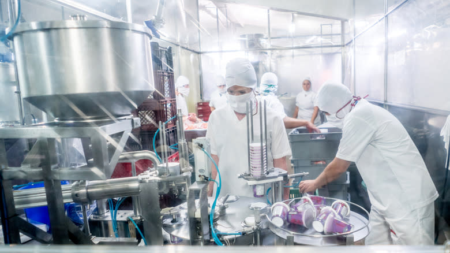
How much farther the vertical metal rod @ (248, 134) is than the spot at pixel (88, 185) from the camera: thirty-four centimetres.
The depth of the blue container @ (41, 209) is one hundred fifty-seven centimetres.
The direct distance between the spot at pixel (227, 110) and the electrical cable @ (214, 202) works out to one hundred five centimetres.
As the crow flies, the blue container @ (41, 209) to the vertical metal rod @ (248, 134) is one hundred four centimetres.
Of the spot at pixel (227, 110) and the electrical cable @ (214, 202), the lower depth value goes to the electrical cable @ (214, 202).
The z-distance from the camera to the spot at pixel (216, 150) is two hundred twenty-eight centimetres.
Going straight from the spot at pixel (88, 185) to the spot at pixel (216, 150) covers one hundred nineteen centimetres.
